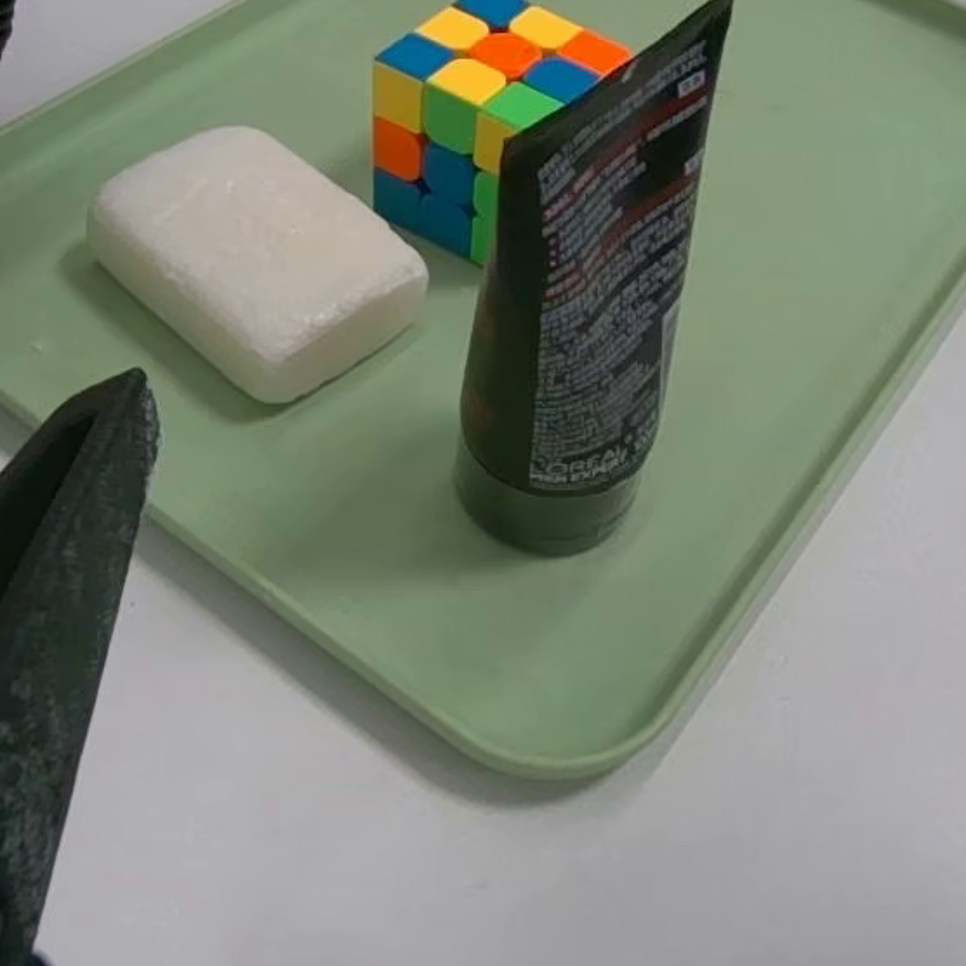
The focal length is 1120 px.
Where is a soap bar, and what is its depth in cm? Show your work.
Position in the image: (256, 261)
Edges: (145, 158), (369, 357)
Size in pixels = √((369 - 145)² + (357 - 158)²) = 300 px
True size ≈ 8.6 cm
Distance = focal length × true size / size in pixels = 1120 × 8.6 / 300 = 32.1 cm
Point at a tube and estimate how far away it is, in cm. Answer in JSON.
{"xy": [582, 287], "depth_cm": 21.6}
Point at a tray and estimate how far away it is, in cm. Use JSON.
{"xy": [906, 164], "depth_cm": 40.0}
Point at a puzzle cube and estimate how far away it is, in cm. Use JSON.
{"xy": [478, 105], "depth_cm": 30.4}
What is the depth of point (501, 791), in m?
0.25
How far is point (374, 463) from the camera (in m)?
0.30
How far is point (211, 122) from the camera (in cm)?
37.6
